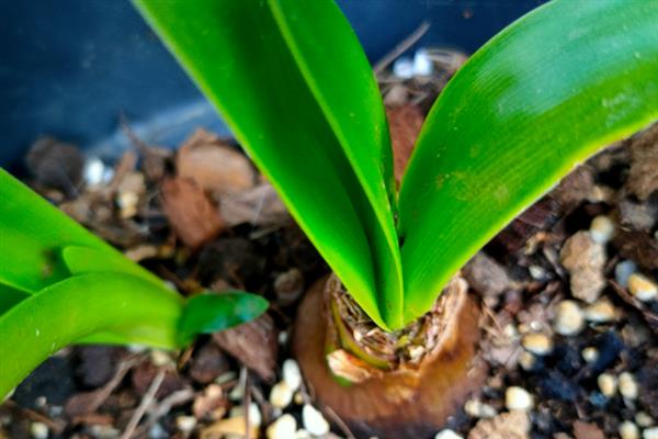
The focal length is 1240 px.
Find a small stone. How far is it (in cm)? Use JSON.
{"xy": [585, 266], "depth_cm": 43.5}
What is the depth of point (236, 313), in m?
0.431
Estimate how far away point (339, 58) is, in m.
0.336
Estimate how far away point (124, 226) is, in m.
0.495
